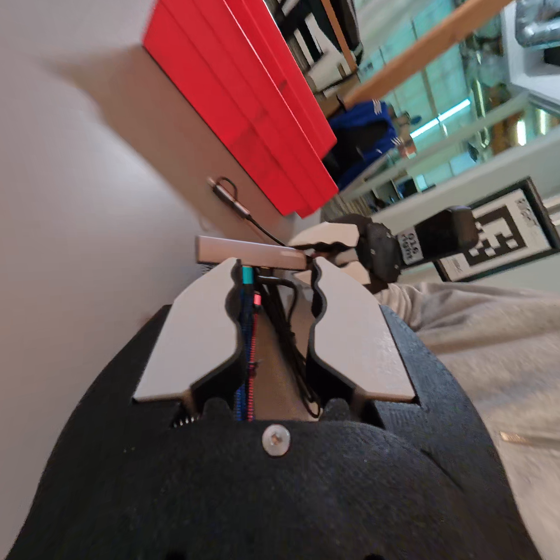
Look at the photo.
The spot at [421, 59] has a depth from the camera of 205.4 cm.
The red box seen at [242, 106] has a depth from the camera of 28.5 cm.
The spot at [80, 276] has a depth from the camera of 14.9 cm.
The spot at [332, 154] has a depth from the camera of 229.5 cm.
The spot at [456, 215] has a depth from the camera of 21.5 cm.
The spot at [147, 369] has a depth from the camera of 6.9 cm.
